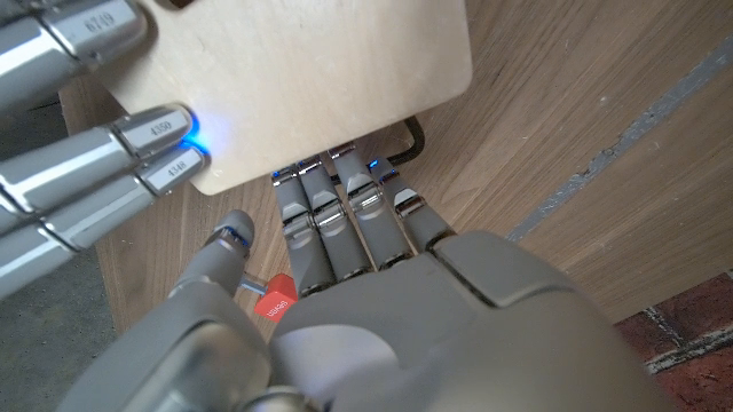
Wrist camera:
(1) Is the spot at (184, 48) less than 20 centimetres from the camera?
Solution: Yes
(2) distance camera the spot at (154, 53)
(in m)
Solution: 0.109 metres
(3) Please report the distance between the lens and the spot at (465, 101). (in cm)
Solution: 21.9 centimetres
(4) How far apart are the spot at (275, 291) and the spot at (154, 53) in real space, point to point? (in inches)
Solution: 10.8 inches
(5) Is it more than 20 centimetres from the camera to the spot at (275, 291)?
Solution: Yes
